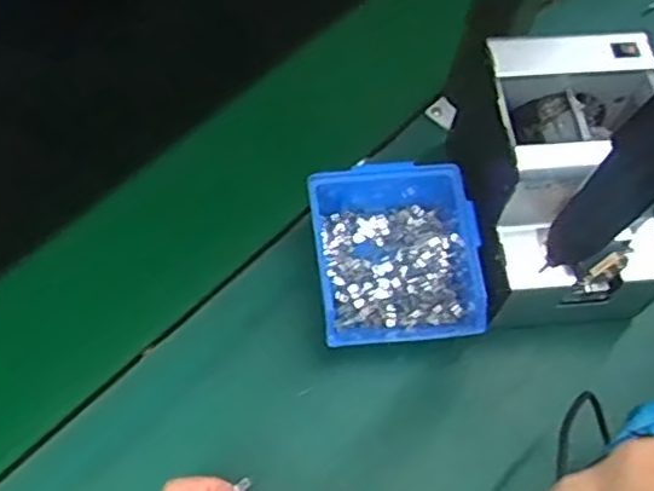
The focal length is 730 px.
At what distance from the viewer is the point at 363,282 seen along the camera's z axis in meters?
0.616

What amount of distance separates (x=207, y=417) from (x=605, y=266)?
1.042 feet

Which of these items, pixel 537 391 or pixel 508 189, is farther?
pixel 537 391

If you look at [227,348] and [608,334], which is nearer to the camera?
[227,348]

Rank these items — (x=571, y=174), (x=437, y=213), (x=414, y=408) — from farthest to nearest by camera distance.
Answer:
(x=437, y=213) > (x=414, y=408) > (x=571, y=174)

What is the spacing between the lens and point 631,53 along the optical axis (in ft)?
1.897

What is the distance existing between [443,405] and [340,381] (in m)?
0.084

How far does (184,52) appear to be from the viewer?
1.098m

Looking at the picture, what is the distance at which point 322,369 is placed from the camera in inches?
22.13

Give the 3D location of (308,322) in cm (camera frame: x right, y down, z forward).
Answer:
(-1.4, 5.9, 56.2)

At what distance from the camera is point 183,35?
1.086m

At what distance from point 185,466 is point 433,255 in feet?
0.863

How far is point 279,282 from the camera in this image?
57.0 cm

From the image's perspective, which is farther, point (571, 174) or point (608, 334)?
point (608, 334)

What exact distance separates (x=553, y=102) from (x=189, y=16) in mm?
634

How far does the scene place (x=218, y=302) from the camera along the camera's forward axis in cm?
56.8

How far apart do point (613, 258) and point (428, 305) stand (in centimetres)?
14.5

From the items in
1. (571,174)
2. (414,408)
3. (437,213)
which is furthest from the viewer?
(437,213)

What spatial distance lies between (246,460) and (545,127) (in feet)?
1.132

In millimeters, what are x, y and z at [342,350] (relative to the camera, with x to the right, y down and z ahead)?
(12, 80, 561)

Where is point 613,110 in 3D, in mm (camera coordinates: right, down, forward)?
(237, -111, 608)

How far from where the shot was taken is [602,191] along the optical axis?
39.8cm

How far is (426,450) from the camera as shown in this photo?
568 millimetres
